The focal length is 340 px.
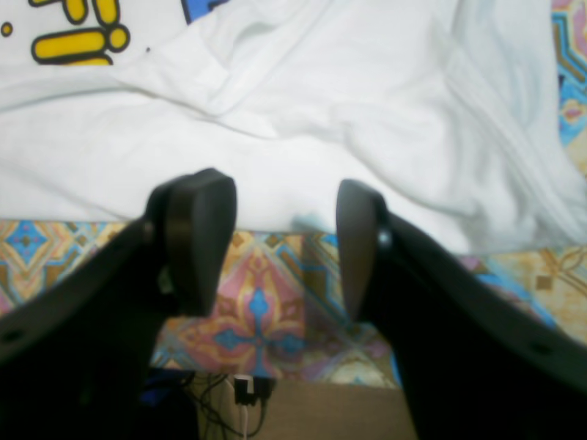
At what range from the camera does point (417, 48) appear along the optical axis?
0.187 m

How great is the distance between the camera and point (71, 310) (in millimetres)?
58

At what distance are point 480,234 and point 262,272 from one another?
0.125m

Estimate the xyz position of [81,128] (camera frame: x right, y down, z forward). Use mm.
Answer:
(-147, -63, 222)

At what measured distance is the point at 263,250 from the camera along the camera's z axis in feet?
0.678

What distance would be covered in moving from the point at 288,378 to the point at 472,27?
0.737 feet

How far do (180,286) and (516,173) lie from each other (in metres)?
0.181

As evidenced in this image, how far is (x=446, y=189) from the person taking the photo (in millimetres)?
189

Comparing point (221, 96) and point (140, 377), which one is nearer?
point (140, 377)

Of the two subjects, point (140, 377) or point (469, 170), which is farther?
point (469, 170)

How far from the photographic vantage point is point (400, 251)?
0.266ft

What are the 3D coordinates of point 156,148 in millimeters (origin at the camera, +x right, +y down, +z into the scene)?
(-90, -47, 214)

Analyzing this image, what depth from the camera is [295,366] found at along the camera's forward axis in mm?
207

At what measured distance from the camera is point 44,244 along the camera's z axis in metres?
0.231

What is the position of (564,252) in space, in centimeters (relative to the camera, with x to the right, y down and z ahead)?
(14.1, 1.7, 18.2)

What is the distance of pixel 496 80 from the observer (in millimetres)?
182

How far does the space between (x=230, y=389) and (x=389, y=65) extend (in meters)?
1.002

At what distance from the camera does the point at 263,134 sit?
0.202m

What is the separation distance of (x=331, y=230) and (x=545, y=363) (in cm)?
15.0
